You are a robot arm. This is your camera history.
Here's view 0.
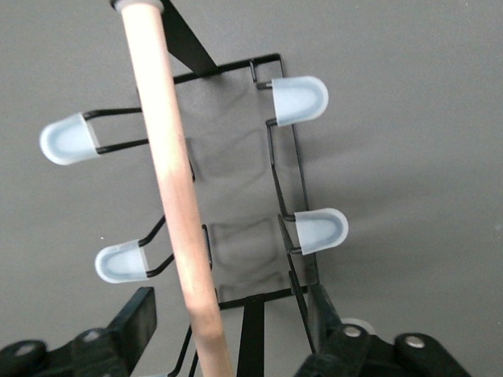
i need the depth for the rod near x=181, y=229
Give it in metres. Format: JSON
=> {"answer_m": 0.124}
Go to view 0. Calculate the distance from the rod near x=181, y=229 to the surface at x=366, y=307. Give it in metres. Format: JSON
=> {"answer_m": 0.264}
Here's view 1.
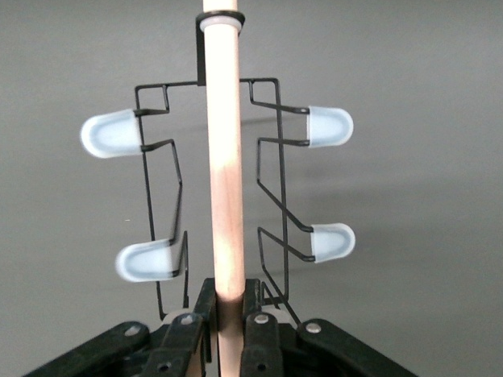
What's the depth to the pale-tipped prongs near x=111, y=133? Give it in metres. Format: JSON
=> {"answer_m": 0.145}
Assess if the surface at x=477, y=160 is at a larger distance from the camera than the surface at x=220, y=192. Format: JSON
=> {"answer": true}
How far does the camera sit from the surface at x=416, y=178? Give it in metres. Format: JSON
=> {"answer_m": 0.478}
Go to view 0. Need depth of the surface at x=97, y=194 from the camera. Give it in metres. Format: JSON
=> {"answer_m": 0.303}
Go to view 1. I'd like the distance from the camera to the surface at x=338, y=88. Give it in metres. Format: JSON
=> {"answer_m": 0.455}
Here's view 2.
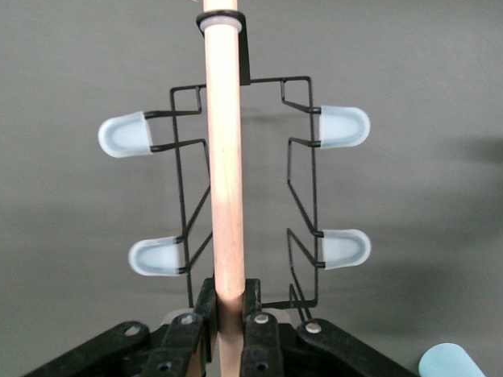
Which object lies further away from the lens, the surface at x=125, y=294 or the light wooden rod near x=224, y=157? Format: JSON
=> {"answer": "surface at x=125, y=294"}
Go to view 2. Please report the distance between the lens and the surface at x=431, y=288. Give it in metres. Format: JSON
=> {"answer_m": 0.440}
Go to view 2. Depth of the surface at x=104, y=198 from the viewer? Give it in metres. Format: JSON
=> {"answer_m": 0.401}
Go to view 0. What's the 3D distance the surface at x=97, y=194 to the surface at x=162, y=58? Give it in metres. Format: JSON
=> {"answer_m": 0.228}
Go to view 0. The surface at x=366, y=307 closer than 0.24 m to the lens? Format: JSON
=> {"answer": false}
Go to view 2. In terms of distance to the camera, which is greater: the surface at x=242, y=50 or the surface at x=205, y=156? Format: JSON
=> {"answer": "surface at x=205, y=156"}
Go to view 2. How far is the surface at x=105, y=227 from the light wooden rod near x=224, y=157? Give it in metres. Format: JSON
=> {"answer_m": 0.337}
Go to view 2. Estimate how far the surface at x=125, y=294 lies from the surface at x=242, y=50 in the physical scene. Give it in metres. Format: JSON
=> {"answer_m": 0.379}
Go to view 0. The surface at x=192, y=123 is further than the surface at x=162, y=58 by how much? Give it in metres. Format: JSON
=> {"answer_m": 0.173}
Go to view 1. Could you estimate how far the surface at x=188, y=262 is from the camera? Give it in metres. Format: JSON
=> {"answer_m": 0.515}
